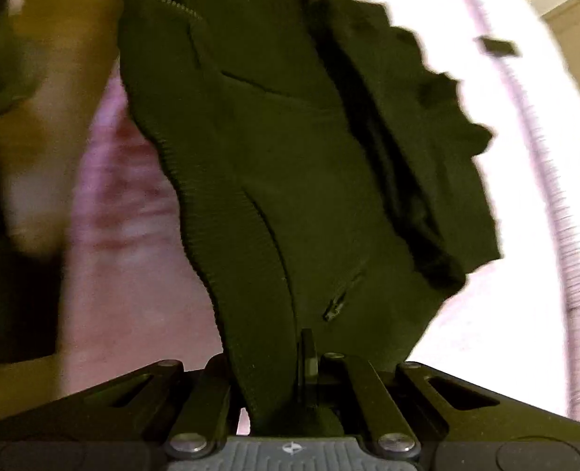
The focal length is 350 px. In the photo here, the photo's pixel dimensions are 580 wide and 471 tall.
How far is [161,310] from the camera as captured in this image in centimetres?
25.6

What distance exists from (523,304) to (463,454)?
62.3 cm

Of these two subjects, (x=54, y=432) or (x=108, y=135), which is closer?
(x=54, y=432)

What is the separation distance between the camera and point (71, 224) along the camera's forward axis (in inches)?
9.51

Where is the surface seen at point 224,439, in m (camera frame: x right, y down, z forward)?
(-0.013, 0.039, 0.059)

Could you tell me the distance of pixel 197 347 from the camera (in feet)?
0.85

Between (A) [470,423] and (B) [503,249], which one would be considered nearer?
(A) [470,423]

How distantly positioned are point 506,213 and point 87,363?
675 mm

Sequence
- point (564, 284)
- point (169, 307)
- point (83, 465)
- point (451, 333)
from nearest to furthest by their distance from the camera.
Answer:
point (83, 465), point (169, 307), point (451, 333), point (564, 284)

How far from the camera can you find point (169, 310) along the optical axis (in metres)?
0.26

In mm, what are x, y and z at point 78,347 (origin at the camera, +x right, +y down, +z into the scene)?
(-160, 81, 218)

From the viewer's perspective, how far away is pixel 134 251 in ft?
0.85

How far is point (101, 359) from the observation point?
0.733ft

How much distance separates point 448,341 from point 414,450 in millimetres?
398

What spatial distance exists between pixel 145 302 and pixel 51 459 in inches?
8.67

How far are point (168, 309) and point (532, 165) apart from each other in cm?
88.0

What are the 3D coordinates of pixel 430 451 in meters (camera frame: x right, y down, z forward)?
(0.028, 0.041, 0.054)

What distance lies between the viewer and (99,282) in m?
0.24

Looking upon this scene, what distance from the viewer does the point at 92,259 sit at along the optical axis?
24.2 cm

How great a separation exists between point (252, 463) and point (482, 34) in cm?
125.0

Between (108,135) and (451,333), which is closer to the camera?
(108,135)

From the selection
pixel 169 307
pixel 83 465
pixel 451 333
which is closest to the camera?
pixel 83 465

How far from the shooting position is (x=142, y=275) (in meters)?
0.26
